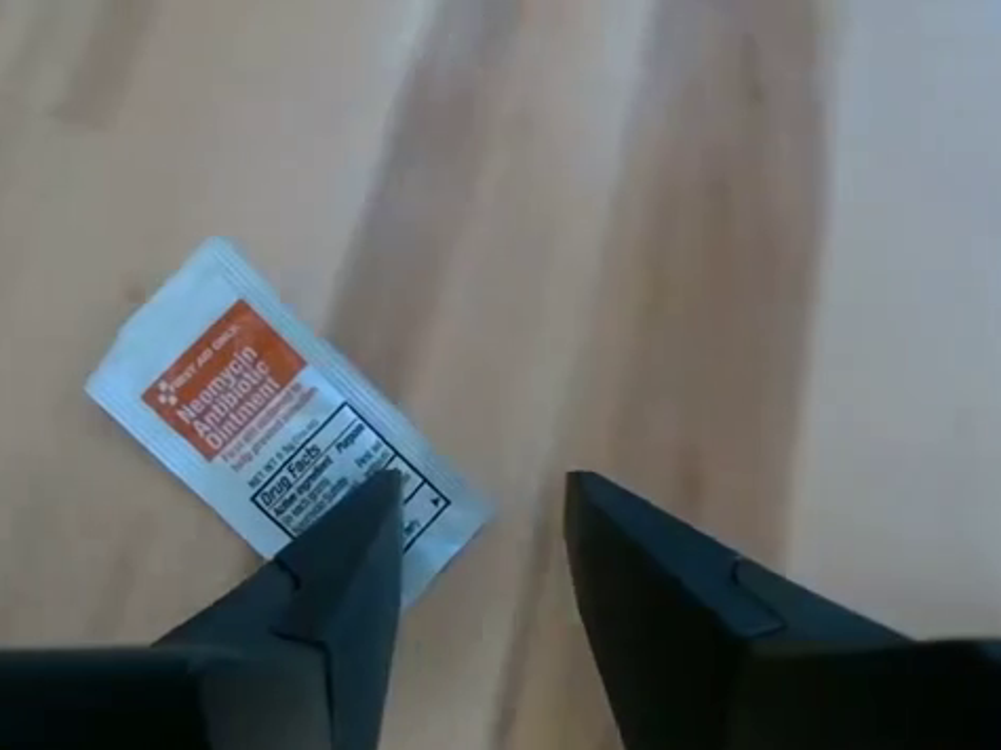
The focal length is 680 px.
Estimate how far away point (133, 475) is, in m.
0.09
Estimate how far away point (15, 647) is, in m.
0.09
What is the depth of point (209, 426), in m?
0.10
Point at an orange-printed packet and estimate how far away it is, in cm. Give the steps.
Location: (279, 430)
Endpoints: (219, 515), (357, 373)
Apparent size = √((357 − 219)² + (515 − 373)²) = 198 px
Physical size ≈ 2.9 cm
Depth = focal length × physical size / apparent size = 680 × 2.9 / 198 = 10.0 cm
